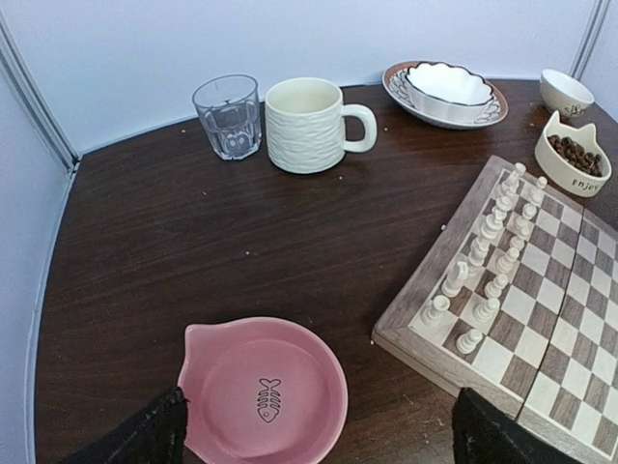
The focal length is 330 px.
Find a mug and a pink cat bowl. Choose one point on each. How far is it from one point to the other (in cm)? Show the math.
Mug: pixel (304, 127), depth ≈ 33.5 cm
Pink cat bowl: pixel (227, 387), depth ≈ 24.3 cm
Gap in the image plane ≈ 25.0 cm
Depth gap = 33.5 − 24.3 = 9.2 cm
Straight-line distance = √(gap in the image plane² + depth gap²) = √(25.0² + 9.2²) = 26.6 cm
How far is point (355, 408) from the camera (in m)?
0.239
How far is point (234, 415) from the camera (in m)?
0.229
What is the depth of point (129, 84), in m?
0.423
